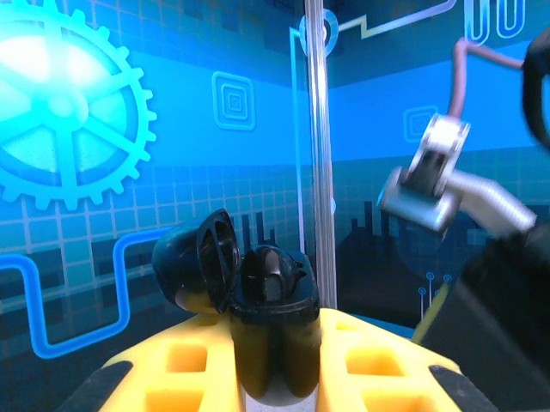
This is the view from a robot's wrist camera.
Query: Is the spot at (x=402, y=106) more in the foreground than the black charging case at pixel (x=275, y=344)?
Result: no
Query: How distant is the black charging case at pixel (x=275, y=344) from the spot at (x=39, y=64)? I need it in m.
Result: 0.545 metres
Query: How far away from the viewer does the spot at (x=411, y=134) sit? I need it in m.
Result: 0.754 metres
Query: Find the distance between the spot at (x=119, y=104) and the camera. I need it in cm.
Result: 52.8 centimetres
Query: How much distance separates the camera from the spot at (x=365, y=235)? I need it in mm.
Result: 857 millimetres
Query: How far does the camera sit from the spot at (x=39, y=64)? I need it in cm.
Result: 44.9 centimetres
